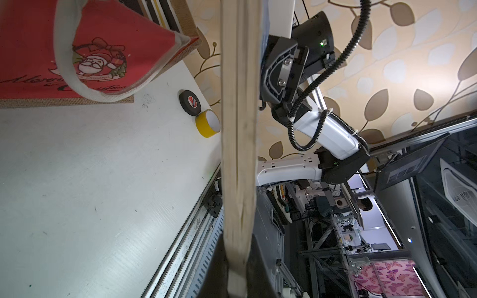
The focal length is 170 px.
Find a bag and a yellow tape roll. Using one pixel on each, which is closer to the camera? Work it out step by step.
Bag: pixel (100, 63), depth ~ 25.9 cm
Yellow tape roll: pixel (207, 123), depth ~ 58.2 cm
Compare the depths: 25.9 < 58.2
Answer: bag
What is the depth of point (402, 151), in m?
0.640
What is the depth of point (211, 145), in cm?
64.1
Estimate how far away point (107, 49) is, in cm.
24.4
